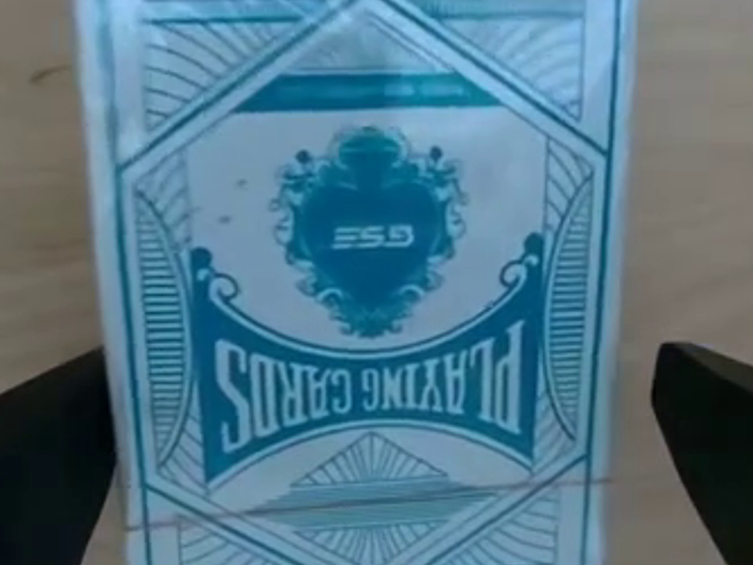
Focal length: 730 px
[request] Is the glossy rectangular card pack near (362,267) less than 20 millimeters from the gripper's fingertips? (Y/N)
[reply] N
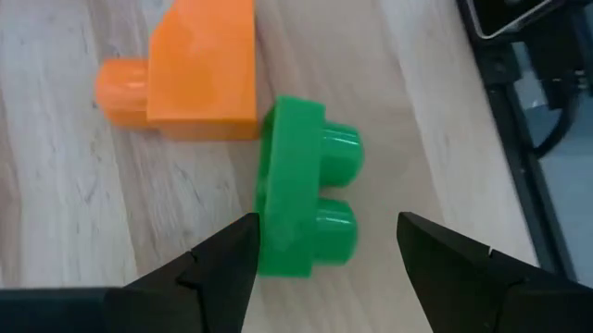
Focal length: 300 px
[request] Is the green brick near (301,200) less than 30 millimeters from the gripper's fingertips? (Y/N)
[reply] Y
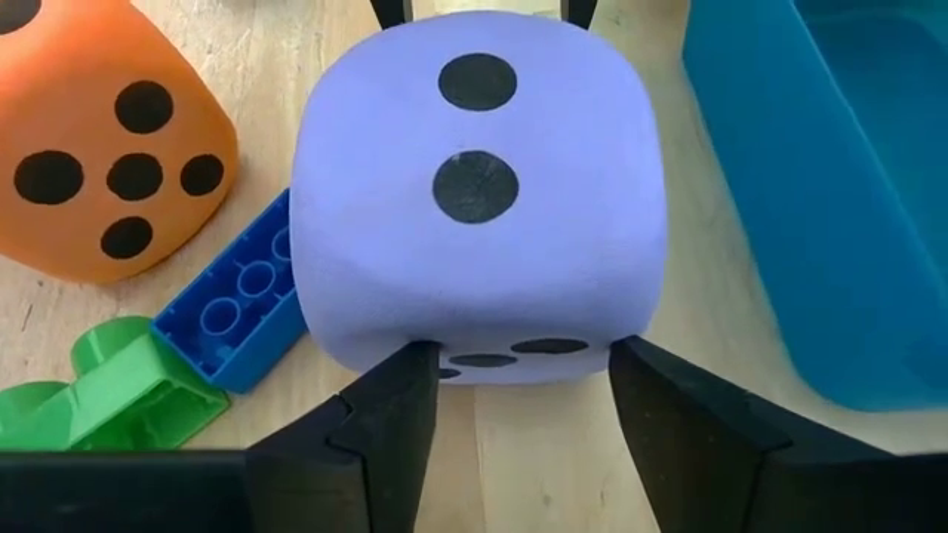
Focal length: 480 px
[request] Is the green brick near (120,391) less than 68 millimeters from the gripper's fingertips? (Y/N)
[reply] N
